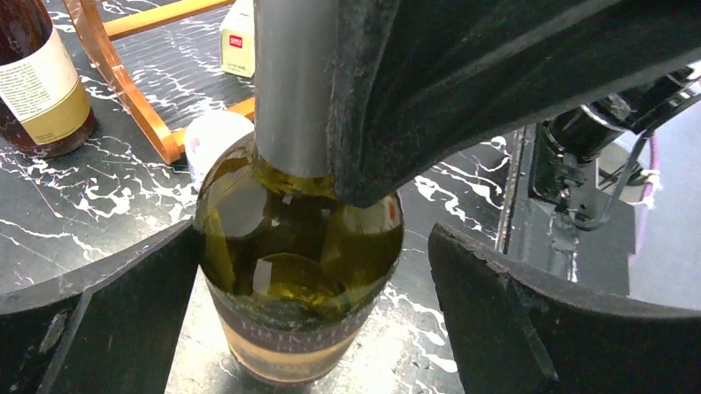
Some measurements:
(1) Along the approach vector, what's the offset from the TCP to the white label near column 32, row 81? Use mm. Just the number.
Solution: 147
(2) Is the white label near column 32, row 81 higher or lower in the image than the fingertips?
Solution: higher
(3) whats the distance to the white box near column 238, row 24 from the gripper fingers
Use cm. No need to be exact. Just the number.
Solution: 28
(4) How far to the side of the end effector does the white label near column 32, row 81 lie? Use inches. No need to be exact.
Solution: left by 8
